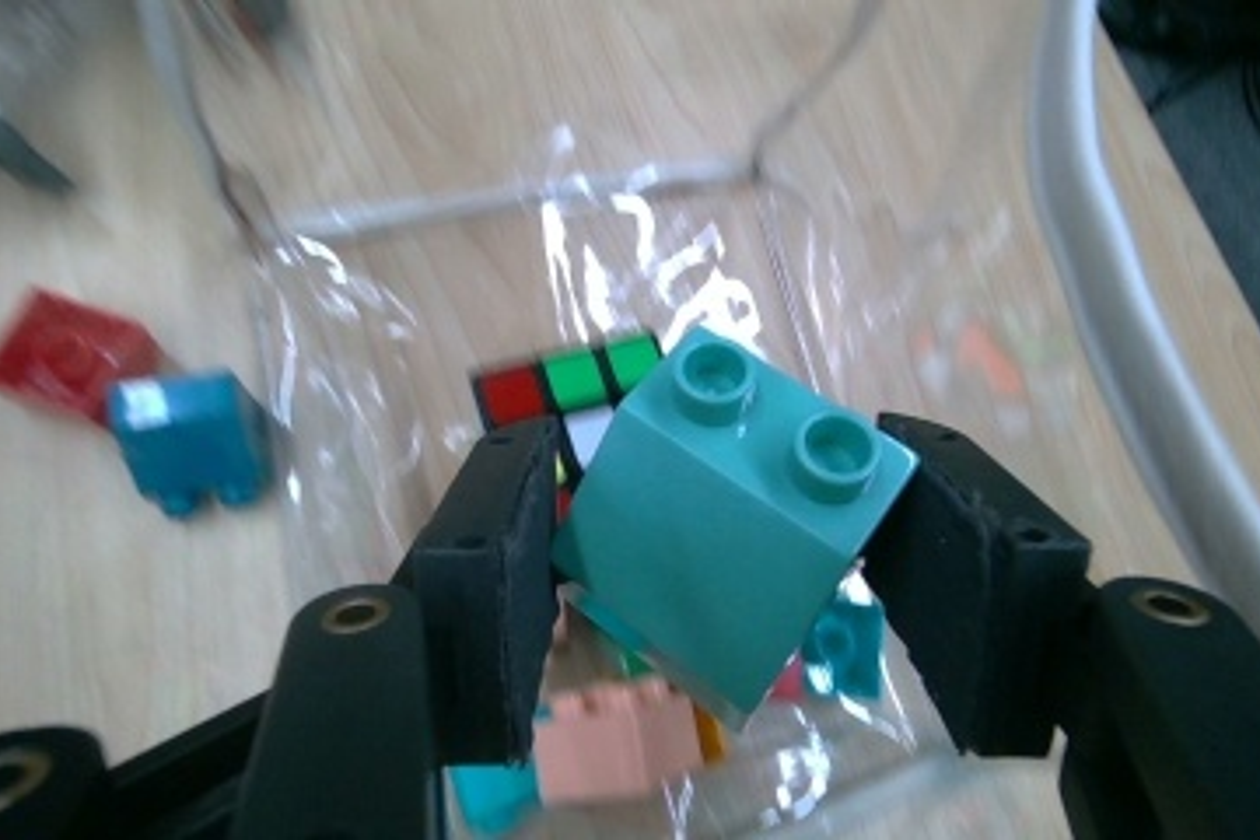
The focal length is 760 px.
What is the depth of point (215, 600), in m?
0.228
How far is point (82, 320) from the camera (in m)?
0.224
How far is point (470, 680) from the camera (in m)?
0.068
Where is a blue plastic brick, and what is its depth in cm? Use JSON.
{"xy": [743, 481], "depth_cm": 7.5}
